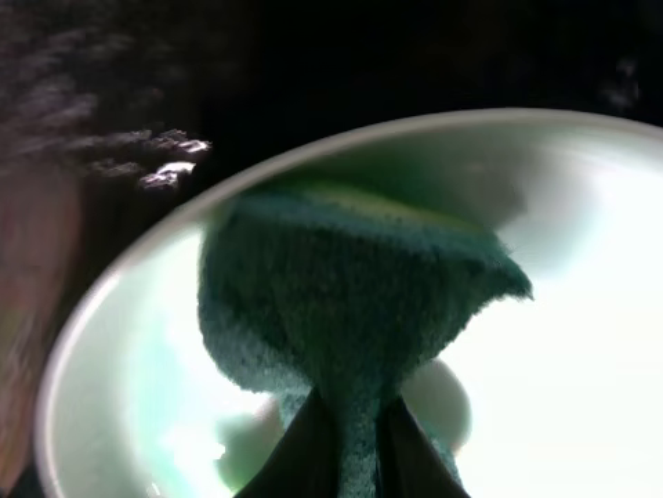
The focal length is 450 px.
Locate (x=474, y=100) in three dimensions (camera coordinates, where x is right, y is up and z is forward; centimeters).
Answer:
(2.8, 2.9, 8.7)

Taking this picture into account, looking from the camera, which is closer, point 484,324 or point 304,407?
point 304,407

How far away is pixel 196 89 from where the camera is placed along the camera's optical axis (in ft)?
0.278

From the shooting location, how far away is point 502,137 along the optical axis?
9.1 centimetres

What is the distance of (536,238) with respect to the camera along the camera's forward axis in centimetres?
10.4

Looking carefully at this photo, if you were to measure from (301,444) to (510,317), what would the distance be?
0.231 ft

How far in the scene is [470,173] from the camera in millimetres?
96

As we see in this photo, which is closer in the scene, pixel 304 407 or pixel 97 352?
pixel 304 407

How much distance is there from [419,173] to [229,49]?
4.5cm

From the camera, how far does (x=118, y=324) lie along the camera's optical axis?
0.114 metres

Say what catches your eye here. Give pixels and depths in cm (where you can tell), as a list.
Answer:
- plate (627, 277): 10.9 cm
- green sponge (351, 299)

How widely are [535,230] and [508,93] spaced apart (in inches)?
1.32

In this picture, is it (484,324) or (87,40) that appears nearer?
(87,40)

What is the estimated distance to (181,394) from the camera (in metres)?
0.126

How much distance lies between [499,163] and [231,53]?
0.192 feet

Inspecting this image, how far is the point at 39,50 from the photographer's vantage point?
3.19 inches

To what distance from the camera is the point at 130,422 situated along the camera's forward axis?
0.427 ft

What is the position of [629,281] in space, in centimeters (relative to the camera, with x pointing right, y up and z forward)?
(7.6, -0.8, 10.9)
